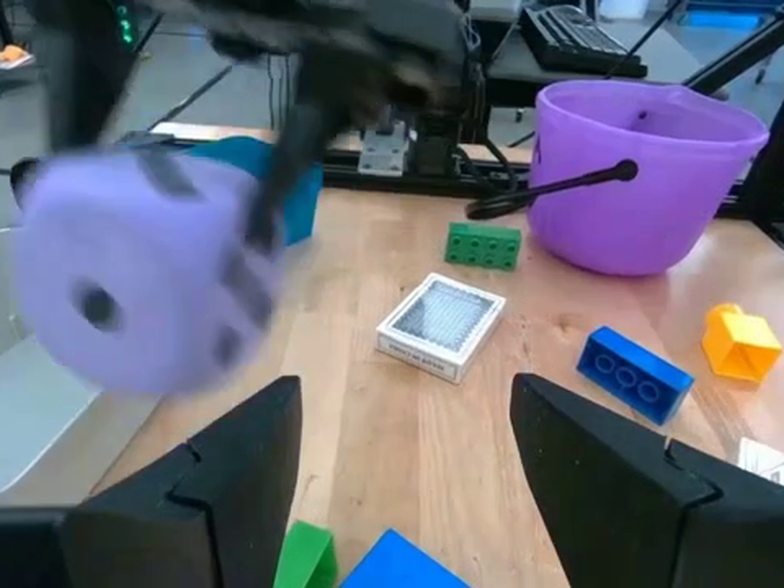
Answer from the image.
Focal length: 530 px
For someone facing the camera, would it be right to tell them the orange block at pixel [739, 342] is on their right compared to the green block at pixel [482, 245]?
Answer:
no
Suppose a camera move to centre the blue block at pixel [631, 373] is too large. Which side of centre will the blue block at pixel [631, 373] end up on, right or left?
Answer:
left
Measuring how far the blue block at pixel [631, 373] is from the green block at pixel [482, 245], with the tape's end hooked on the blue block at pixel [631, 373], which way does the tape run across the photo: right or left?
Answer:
left
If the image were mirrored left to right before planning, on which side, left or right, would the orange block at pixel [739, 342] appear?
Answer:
left
